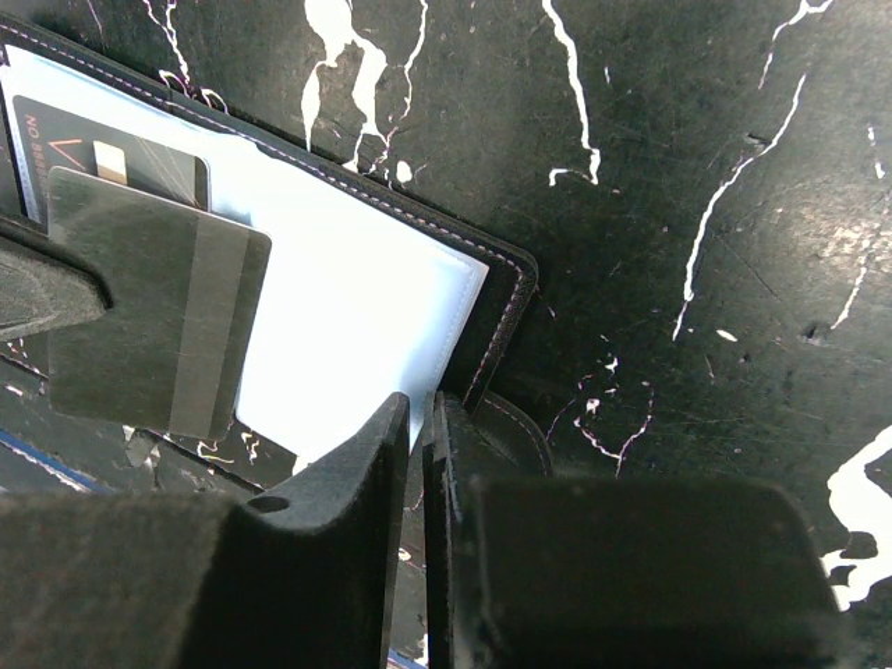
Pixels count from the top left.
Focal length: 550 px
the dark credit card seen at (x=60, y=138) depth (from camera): 14.5 cm
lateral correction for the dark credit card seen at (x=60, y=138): 9.4 cm left
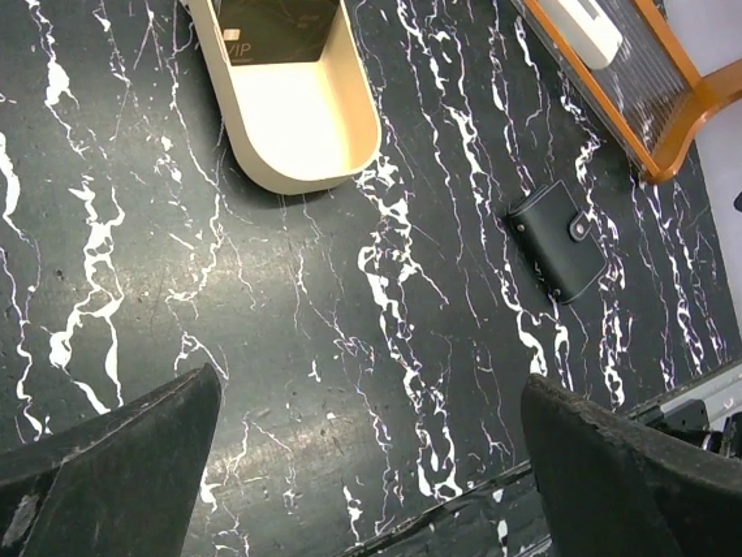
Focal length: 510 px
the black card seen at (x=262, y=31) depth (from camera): 34.2 cm
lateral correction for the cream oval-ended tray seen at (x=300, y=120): 5.5 cm left
